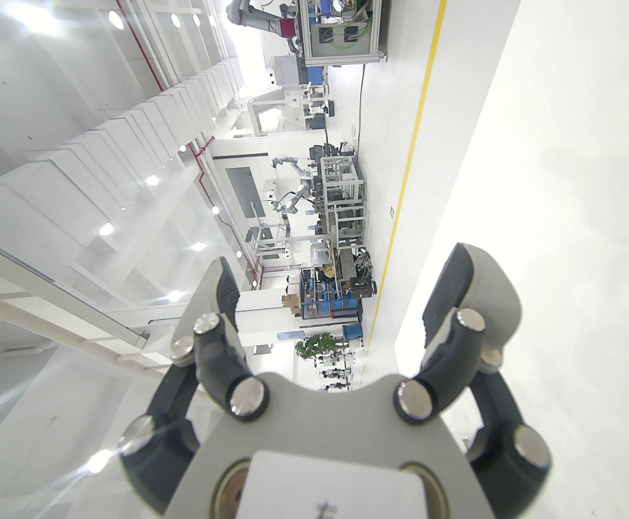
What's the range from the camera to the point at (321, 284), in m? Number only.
5.563
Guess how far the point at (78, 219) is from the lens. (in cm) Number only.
362.1
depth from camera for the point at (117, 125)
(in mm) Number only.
3549
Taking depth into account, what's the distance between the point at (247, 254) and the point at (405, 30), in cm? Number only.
703.4
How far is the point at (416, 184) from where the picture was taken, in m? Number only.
2.181
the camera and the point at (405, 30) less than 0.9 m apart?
No
